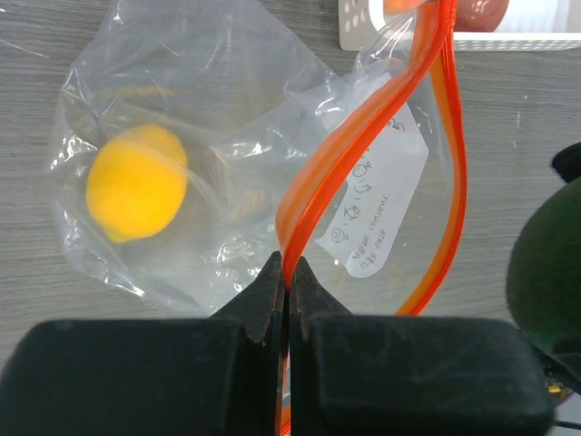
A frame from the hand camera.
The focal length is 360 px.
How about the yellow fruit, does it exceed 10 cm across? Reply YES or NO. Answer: NO.
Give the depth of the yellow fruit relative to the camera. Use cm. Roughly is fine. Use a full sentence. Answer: Measured from the camera, the yellow fruit is 25 cm away.
